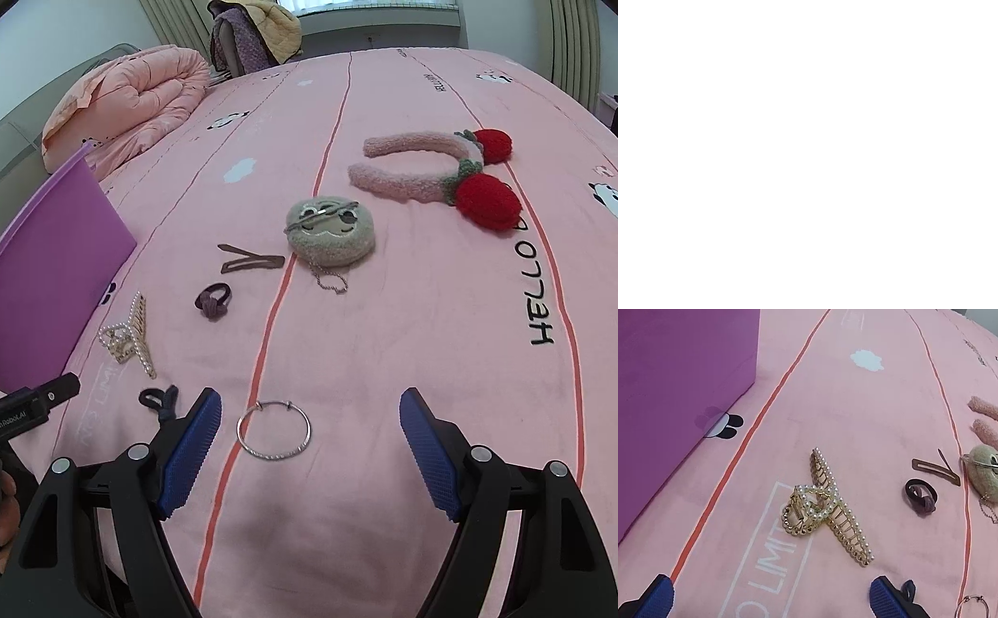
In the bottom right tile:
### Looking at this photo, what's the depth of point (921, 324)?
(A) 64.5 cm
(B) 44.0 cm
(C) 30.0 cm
A

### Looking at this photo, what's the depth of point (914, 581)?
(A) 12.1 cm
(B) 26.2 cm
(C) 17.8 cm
C

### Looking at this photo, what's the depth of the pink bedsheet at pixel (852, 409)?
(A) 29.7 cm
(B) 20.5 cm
A

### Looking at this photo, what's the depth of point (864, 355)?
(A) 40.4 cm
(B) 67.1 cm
A

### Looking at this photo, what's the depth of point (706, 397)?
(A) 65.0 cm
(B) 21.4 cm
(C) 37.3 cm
B

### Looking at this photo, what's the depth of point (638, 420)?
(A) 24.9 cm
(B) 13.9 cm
B

